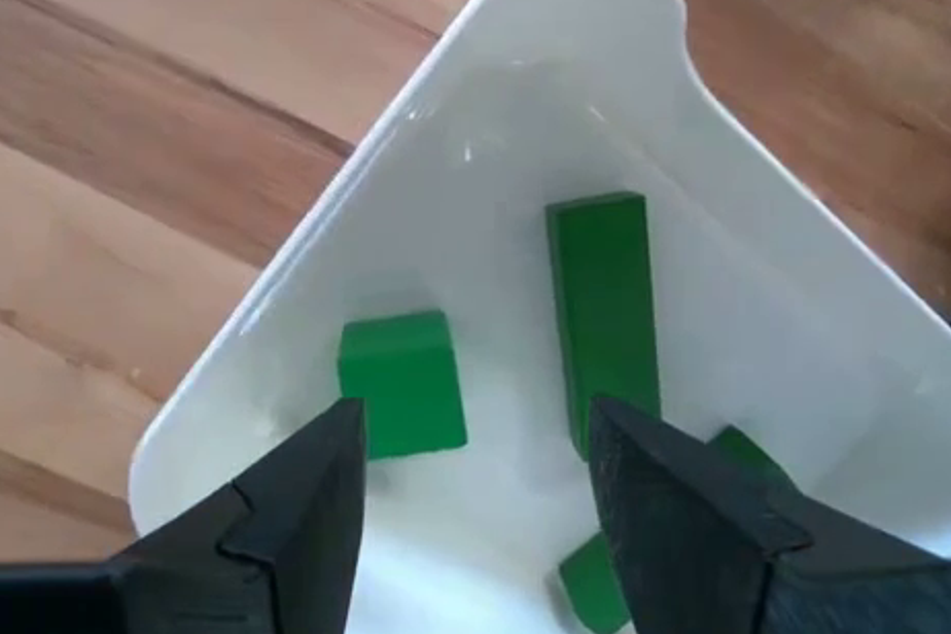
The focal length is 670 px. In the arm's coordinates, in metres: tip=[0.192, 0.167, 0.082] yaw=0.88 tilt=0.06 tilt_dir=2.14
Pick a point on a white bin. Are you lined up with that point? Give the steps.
White bin: at (429, 204)
Spot straight below the gripper: (450, 274)
Offset right in the picture ≈ -0.006 m
Offset up in the picture ≈ 0.021 m
Picture right, in the arm's axes = (cos(yaw), sin(yaw)) = (cos(0.88), sin(0.88)) = (0.637, 0.771)
Picture up, in the arm's axes = (-sin(yaw), cos(yaw)) = (-0.771, 0.637)
Move = offset right × picture right + offset up × picture up = -0.006 × (0.637, 0.771) + 0.021 × (-0.771, 0.637) = (-0.020, 0.009) m
Target = tip + move = (0.192, 0.167) + (-0.020, 0.009) = (0.172, 0.176) m
Length of the move = √((-0.020)² + 0.009²) = 0.022 m
Lined up (within 0.02 m)? 0.022 ≥ 0.02, so no
